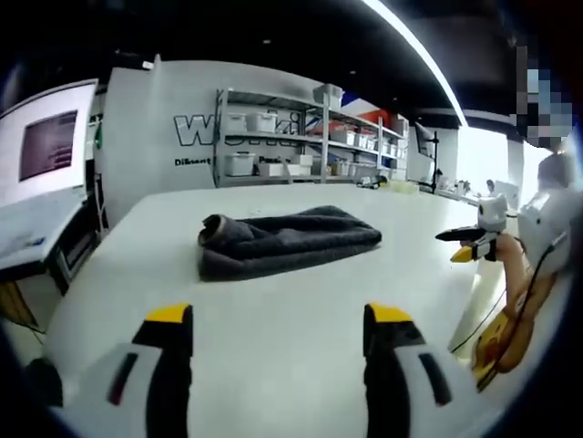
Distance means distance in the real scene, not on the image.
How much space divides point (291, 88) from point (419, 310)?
3925 mm

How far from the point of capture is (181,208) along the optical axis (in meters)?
0.657

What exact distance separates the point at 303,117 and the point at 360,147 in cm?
125.5

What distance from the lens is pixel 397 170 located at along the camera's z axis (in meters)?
4.460

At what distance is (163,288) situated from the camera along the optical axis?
0.736ft

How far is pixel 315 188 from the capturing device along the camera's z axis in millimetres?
1235

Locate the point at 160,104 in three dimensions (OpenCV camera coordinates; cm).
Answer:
(-188.7, -170.1, 200.2)

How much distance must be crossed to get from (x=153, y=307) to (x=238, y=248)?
0.525 feet

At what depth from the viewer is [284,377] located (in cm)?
12.6

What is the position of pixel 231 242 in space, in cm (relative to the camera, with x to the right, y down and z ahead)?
(-8.7, 3.7, 29.1)

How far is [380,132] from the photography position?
11.775 ft

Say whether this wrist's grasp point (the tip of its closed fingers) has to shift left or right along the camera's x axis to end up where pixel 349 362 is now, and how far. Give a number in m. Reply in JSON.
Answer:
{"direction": "right", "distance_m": 0.062}

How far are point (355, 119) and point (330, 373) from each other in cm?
404.2

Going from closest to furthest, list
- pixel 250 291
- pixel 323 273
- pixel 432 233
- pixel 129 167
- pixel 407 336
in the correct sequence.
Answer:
pixel 407 336, pixel 250 291, pixel 323 273, pixel 432 233, pixel 129 167

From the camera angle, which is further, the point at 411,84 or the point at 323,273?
the point at 411,84

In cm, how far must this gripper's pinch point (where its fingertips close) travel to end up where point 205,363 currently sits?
11.4

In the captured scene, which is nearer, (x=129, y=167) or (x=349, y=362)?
(x=349, y=362)

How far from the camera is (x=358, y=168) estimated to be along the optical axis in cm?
338.0

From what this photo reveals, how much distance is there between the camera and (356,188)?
4.619 feet

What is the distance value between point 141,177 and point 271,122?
2066 millimetres

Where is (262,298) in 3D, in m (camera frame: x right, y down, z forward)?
(-0.032, 0.105, 0.236)

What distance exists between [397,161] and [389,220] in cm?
490.9

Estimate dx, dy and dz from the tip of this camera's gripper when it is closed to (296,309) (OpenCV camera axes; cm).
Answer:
(1.4, 6.2, 9.4)

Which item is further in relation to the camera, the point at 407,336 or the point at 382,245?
the point at 382,245

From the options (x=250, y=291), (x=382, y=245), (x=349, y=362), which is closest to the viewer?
(x=349, y=362)

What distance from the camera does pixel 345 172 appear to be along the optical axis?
10.961 feet

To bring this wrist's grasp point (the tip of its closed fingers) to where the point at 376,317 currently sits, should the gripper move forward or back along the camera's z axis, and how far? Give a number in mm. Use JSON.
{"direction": "back", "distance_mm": 40}
